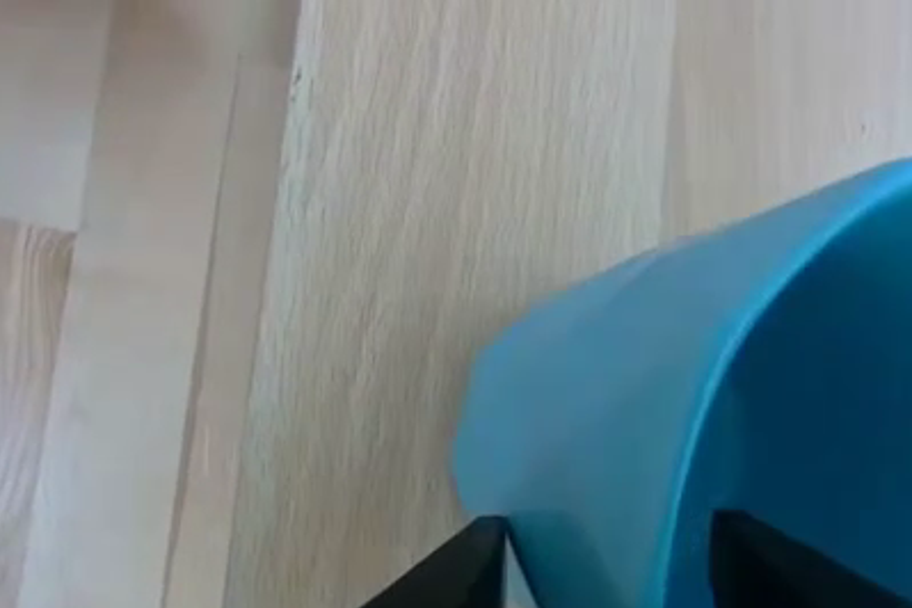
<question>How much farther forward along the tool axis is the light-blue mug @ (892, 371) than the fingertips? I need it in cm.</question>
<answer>3.5 centimeters</answer>
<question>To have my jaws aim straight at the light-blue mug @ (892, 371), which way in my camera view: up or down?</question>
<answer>up</answer>
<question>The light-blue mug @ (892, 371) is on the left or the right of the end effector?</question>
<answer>right</answer>
